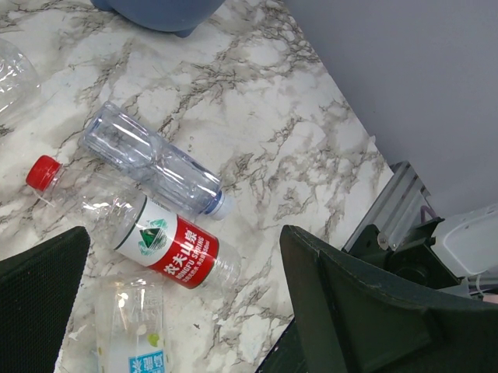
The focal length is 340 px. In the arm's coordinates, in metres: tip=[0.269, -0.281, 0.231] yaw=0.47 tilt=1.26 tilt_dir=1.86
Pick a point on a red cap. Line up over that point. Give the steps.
Red cap: pixel (44, 170)
Where the gripper would land: (83, 275)
Gap right in the picture ≈ -0.051 m
Gap up in the picture ≈ 0.085 m
Picture right, in the arm's axes = (cos(yaw), sin(yaw)) = (cos(0.47), sin(0.47)) = (0.892, 0.453)
Picture up, in the arm's axes = (-sin(yaw), cos(yaw)) = (-0.453, 0.892)
Move = gap right · picture right + gap up · picture up = -0.051 · (0.892, 0.453) + 0.085 · (-0.453, 0.892) = (-0.084, 0.053) m
Target = tip + move = (0.269, -0.281) + (-0.084, 0.053) = (0.185, -0.228) m
Length of the move = √((-0.084)² + 0.053²) = 0.099 m
Lined up to begin with (within 0.02 m)? 0.099 ≥ 0.02, so no
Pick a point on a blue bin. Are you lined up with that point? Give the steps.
Blue bin: pixel (170, 15)
Where the gripper would land: (83, 275)
Gap right in the picture ≈ 0.062 m
Gap up in the picture ≈ 0.313 m
Picture right, in the arm's axes = (cos(yaw), sin(yaw)) = (cos(0.47), sin(0.47)) = (0.892, 0.453)
Picture up, in the arm's axes = (-sin(yaw), cos(yaw)) = (-0.453, 0.892)
Move = gap right · picture right + gap up · picture up = 0.062 · (0.892, 0.453) + 0.313 · (-0.453, 0.892) = (-0.086, 0.307) m
Target = tip + move = (0.269, -0.281) + (-0.086, 0.307) = (0.183, 0.026) m
Length of the move = √((-0.086)² + 0.307²) = 0.319 m
Lined up (within 0.02 m)? 0.319 ≥ 0.02, so no
